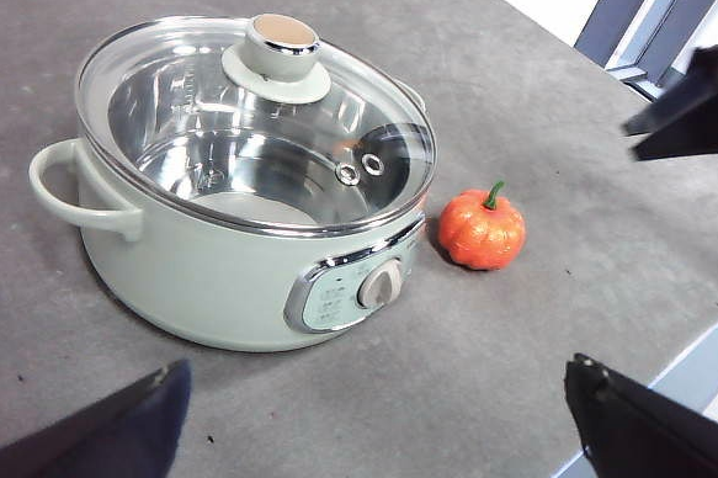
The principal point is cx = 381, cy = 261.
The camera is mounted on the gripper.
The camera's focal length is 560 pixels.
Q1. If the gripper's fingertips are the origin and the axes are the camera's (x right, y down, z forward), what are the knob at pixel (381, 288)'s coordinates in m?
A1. [0.000, -0.009, 0.240]

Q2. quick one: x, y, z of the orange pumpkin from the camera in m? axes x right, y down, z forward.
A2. [0.094, -0.030, 0.514]

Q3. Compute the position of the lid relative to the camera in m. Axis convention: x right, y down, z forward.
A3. [-0.046, -0.116, 0.477]

